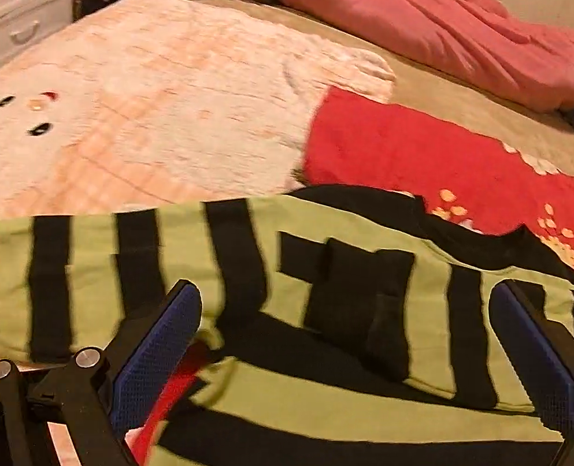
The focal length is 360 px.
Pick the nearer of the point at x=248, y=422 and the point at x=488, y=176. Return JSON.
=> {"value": "point at x=248, y=422"}
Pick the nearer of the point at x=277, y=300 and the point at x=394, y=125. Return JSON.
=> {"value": "point at x=277, y=300"}
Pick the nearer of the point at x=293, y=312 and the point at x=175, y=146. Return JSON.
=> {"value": "point at x=293, y=312"}
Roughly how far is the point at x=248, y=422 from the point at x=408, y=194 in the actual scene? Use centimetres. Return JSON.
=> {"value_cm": 26.7}
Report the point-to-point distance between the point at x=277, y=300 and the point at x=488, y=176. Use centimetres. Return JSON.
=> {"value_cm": 34.2}
